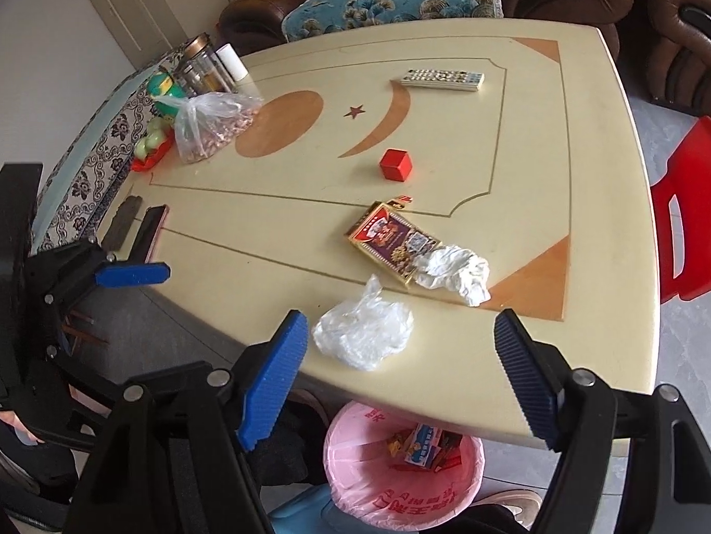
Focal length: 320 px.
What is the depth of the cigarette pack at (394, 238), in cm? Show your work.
Real size ≈ 5.8 cm
Opposite edges: (376, 262), (408, 221)
Apparent size = √((408 - 376)² + (262 - 221)²) = 52 px
Depth = focal length × real size / apparent size = 320 × 5.8 / 52 = 35.7 cm
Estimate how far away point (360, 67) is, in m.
0.61
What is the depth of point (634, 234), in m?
0.30
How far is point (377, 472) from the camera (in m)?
0.52
